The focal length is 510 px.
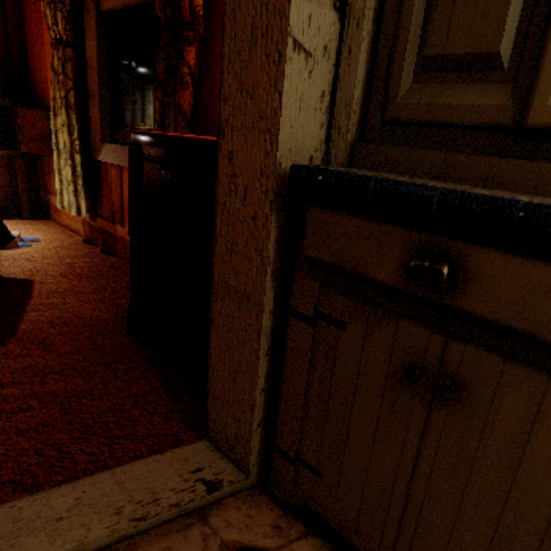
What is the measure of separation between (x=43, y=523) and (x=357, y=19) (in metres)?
1.23

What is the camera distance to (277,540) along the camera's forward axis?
1092 mm

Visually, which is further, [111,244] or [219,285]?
[111,244]

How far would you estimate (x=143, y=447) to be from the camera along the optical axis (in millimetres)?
1408

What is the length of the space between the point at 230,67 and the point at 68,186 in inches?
108

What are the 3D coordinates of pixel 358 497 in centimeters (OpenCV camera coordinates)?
(17, 46, 98)

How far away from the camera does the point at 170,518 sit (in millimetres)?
1124

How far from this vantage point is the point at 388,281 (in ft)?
2.83

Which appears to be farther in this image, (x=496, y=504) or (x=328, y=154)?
(x=328, y=154)

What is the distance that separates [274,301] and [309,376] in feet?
0.64

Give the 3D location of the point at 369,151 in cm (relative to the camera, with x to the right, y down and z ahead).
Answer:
(19, -24, 109)

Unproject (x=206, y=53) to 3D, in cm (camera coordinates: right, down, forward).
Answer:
(-30, -95, 246)

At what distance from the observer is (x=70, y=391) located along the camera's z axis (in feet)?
5.52

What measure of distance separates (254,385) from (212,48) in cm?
173

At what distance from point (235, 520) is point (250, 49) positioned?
1.03 m

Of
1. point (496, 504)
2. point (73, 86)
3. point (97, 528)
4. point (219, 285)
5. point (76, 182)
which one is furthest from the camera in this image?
point (73, 86)

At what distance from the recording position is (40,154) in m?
4.57

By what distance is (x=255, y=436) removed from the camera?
1237 millimetres

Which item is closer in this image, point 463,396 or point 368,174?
point 463,396

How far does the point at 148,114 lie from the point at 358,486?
2591 millimetres

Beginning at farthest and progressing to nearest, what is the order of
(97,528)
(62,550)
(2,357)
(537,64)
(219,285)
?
(2,357)
(219,285)
(97,528)
(62,550)
(537,64)

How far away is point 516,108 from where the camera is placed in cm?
86

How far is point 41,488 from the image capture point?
120cm
